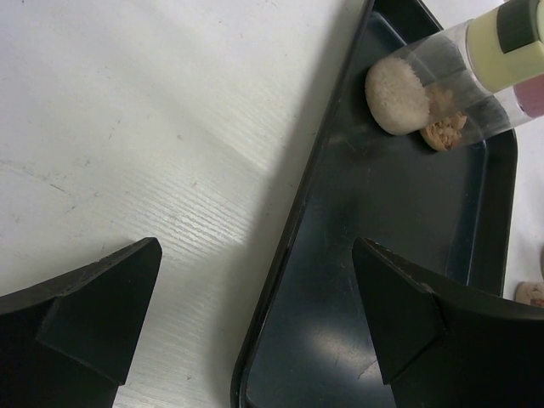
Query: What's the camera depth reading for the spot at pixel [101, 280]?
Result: The camera's distance to the spot at pixel [101, 280] comes out to 0.102 metres.
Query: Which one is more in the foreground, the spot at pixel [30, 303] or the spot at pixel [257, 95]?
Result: In the comparison between the spot at pixel [30, 303] and the spot at pixel [257, 95], the closer to the camera is the spot at pixel [30, 303].
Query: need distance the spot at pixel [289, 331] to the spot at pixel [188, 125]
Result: The spot at pixel [289, 331] and the spot at pixel [188, 125] sit about 0.131 metres from each other.
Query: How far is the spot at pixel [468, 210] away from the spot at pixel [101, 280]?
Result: The 3D distance between the spot at pixel [468, 210] and the spot at pixel [101, 280] comes to 0.340 metres.
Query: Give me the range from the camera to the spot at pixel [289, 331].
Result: Measured from the camera, the spot at pixel [289, 331] is 0.196 metres away.
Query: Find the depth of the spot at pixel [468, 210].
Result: The distance between the lens and the spot at pixel [468, 210] is 0.328 metres.
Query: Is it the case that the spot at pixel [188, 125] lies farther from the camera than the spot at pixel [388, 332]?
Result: yep
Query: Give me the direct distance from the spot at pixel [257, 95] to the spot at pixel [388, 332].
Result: The real-world distance between the spot at pixel [257, 95] and the spot at pixel [388, 332] is approximately 0.153 metres.
